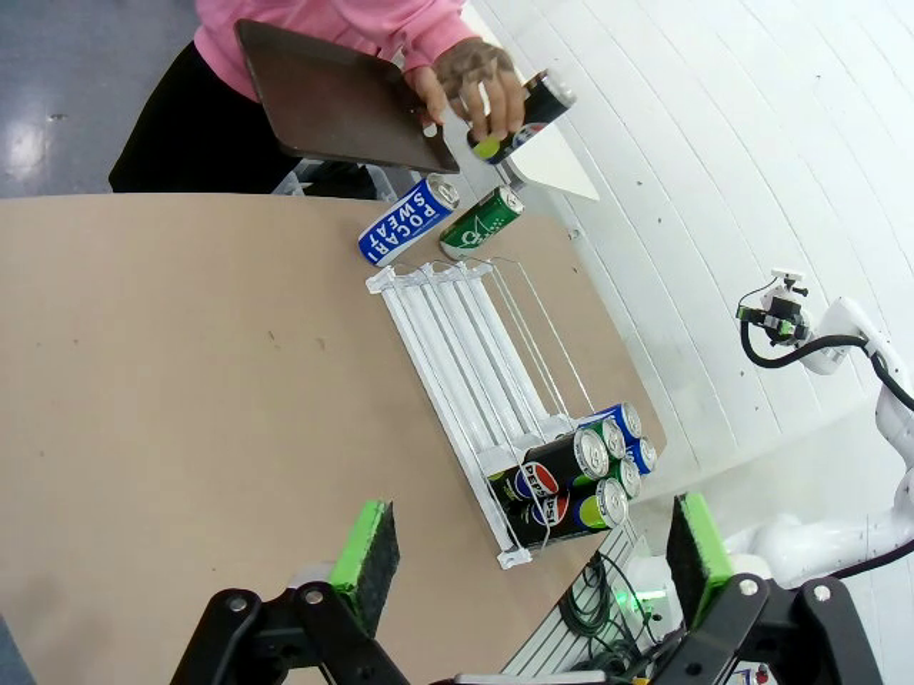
<question>Could you tell me the width of the blue can seen at 433,199?</question>
<answer>Close to 46 mm.</answer>
<question>How long is it, the blue can seen at 433,199?</question>
<answer>Maybe 134 mm.</answer>
<question>Can you tell how far the green can seen at 500,207 is from the camera?</question>
<answer>Around 683 mm.</answer>
<question>Which one is more distant from the lens: the black can seen at 591,510 or the can rack seen at 464,356?</question>
<answer>The can rack, I'd say.</answer>
